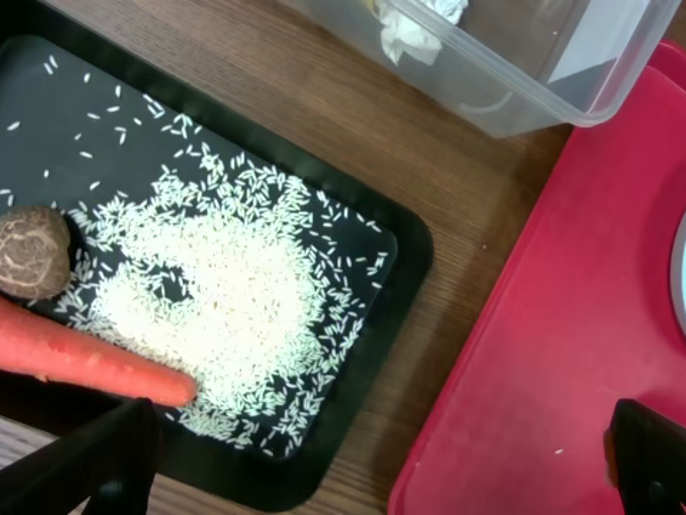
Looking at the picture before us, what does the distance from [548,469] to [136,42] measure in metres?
0.392

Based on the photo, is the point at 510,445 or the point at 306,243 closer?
the point at 306,243

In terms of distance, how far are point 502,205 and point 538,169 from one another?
0.038 metres

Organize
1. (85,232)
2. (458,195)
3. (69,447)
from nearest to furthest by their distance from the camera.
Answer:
1. (69,447)
2. (85,232)
3. (458,195)

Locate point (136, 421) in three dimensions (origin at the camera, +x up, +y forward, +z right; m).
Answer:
(-0.031, 0.090, -0.038)

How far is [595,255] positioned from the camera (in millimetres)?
326

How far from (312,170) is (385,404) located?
0.524 feet

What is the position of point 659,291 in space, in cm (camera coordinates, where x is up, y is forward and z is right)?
(-2.6, 33.6, 24.6)

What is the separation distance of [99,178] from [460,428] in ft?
0.908

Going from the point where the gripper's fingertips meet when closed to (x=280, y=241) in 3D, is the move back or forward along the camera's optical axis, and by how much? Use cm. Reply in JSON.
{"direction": "forward", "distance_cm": 19.6}

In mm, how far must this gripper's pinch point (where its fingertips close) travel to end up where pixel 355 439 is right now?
230

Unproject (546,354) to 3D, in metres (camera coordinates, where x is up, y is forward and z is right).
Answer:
(-0.070, 0.324, 0.148)

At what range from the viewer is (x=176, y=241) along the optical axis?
28.2 cm

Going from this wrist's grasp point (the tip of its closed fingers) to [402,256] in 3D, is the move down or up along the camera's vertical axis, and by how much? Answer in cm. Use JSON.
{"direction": "up", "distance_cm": 3.4}

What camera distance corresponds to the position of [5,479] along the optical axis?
0.219 feet

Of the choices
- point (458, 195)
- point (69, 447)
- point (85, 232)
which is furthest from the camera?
point (458, 195)

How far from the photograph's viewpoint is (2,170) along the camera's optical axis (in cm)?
26.9

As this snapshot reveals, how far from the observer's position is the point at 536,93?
0.693 ft

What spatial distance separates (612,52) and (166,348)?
0.299 meters

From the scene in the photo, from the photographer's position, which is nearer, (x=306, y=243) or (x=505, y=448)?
(x=306, y=243)

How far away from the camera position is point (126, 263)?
27.9 cm

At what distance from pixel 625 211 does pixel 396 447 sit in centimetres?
24.0

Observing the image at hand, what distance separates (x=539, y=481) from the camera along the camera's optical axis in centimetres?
32.7

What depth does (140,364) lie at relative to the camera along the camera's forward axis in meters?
0.271

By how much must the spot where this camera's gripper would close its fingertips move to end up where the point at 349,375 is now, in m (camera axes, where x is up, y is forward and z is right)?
(-0.042, 0.204, -0.004)

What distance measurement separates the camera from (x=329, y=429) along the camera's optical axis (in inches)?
11.59

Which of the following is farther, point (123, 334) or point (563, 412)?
point (563, 412)
